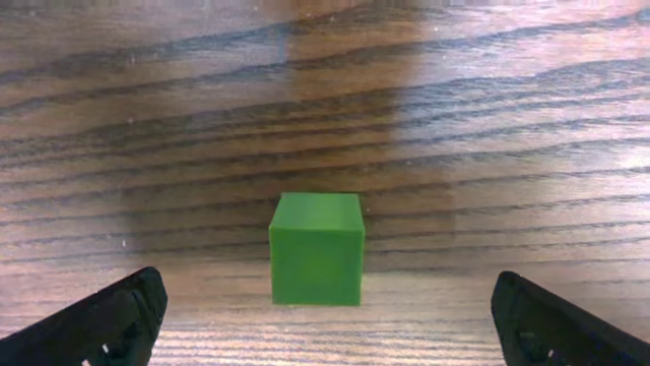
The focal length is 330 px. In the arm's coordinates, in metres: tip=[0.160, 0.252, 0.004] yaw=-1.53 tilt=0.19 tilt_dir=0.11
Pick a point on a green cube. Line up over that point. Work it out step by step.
Green cube: pixel (317, 249)
Spot straight below the gripper: (324, 288)
Error right in the picture ≈ -0.002 m
Error up in the picture ≈ 0.015 m
Picture right, in the arm's axes = (cos(yaw), sin(yaw)) = (cos(-1.53), sin(-1.53)) = (0.041, -0.999)
Picture up, in the arm's axes = (-sin(yaw), cos(yaw)) = (0.999, 0.041)
Move = error right · picture right + error up · picture up = -0.002 · (0.041, -0.999) + 0.015 · (0.999, 0.041) = (0.015, 0.003) m
New position = tip + move = (0.160, 0.252) + (0.015, 0.003) = (0.175, 0.255) m
Length of the move = √(0.015² + 0.003²) = 0.015 m
Already lined up (within 0.02 m)? 0.015 < 0.02, so yes
